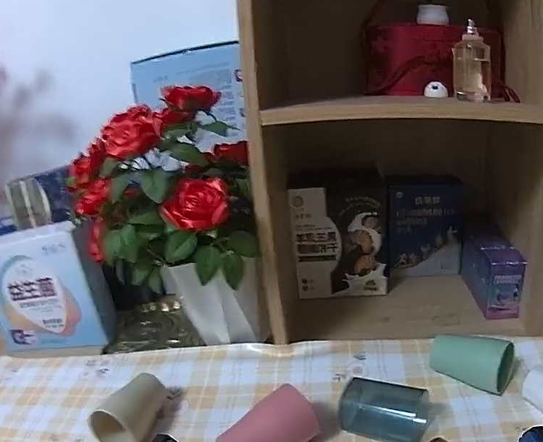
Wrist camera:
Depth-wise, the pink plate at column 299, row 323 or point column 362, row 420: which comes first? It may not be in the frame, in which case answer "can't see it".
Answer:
can't see it
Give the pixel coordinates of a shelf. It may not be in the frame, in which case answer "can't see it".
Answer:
column 411, row 114
